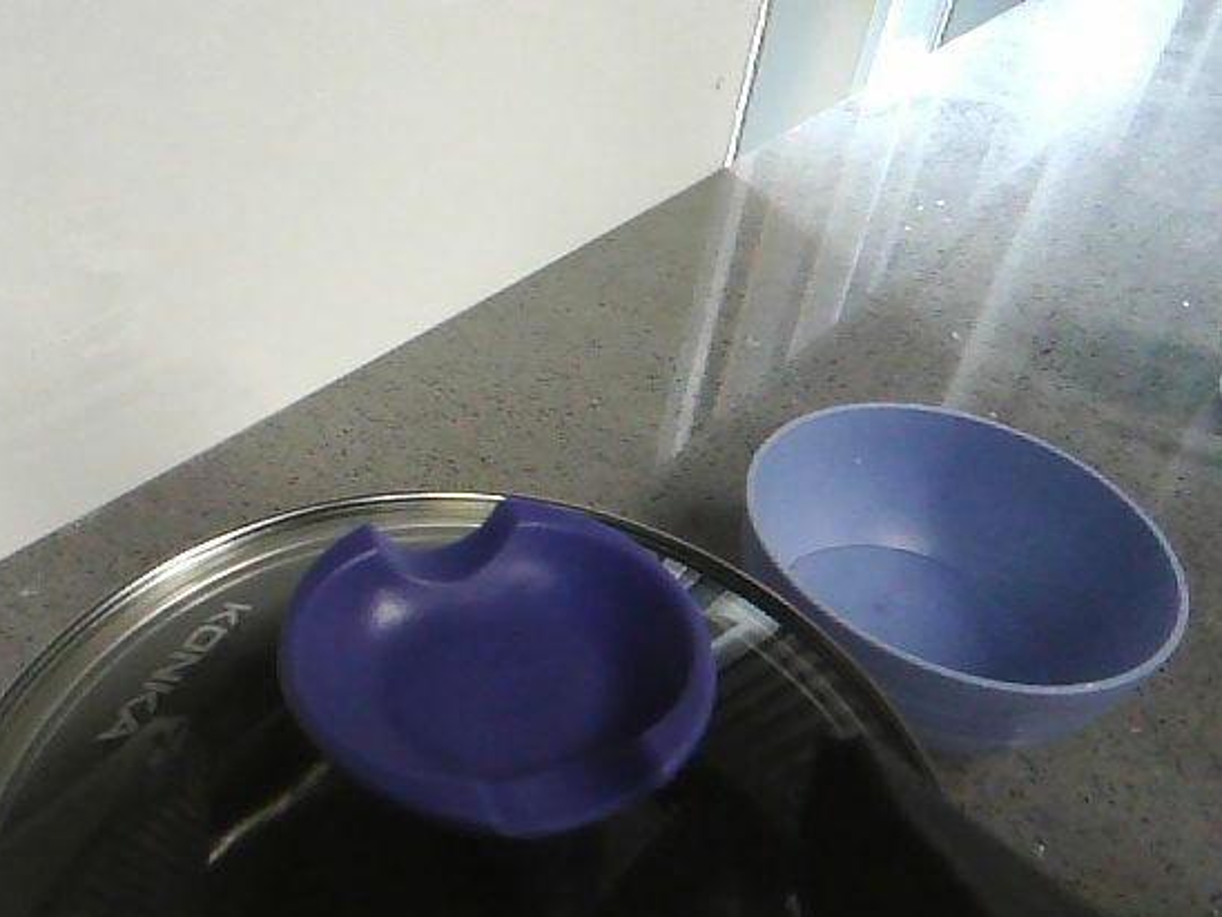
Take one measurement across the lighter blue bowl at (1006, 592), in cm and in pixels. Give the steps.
Physical span: about 14.7 cm
Edges: (815, 414), (1112, 703)
Span in the image = sqrt((1112 - 815)^2 + (703 - 414)^2) = 414 px
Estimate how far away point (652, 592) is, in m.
0.168
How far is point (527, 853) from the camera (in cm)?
17.1
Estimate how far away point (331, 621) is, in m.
0.162
